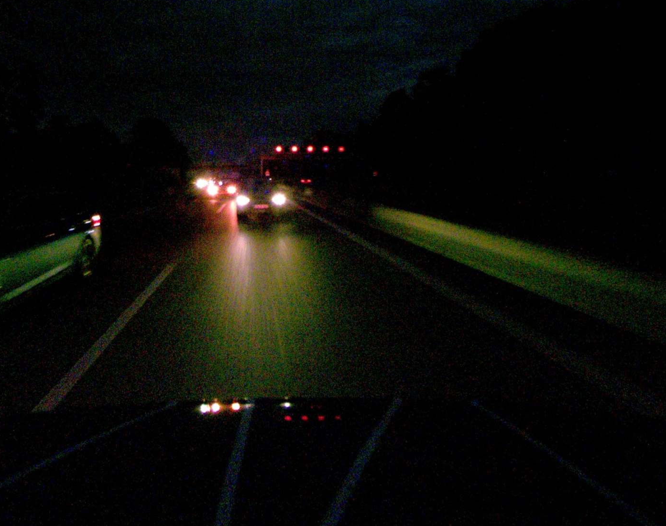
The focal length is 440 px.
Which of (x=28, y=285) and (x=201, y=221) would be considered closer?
(x=28, y=285)

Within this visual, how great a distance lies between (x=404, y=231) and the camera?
10.7 metres

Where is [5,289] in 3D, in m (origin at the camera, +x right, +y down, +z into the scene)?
(-3.35, 0.33, 4.10)

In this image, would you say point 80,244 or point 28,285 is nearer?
point 28,285

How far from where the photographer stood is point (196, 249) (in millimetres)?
9925

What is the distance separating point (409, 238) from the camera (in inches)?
401

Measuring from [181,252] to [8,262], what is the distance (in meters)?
5.23

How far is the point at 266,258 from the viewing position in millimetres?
8863

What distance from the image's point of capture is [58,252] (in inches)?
207

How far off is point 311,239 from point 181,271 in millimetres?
4502

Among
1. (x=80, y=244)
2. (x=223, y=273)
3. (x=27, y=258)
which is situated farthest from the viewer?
(x=223, y=273)

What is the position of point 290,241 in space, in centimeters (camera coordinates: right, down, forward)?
(-104, -53, 1105)

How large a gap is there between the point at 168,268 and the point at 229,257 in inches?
55.9

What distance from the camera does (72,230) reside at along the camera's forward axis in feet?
19.0

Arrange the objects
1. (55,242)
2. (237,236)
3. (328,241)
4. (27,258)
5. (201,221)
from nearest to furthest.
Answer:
1. (27,258)
2. (55,242)
3. (328,241)
4. (237,236)
5. (201,221)

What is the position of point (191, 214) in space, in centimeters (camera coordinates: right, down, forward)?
(-633, -207, 1890)

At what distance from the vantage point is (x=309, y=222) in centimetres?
1528

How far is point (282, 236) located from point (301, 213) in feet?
22.0

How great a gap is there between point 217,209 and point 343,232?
1112 centimetres

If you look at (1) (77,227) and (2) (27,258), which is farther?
(1) (77,227)

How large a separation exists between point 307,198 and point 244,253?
17939 millimetres

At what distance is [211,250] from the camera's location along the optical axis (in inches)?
379

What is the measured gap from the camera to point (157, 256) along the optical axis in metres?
8.96
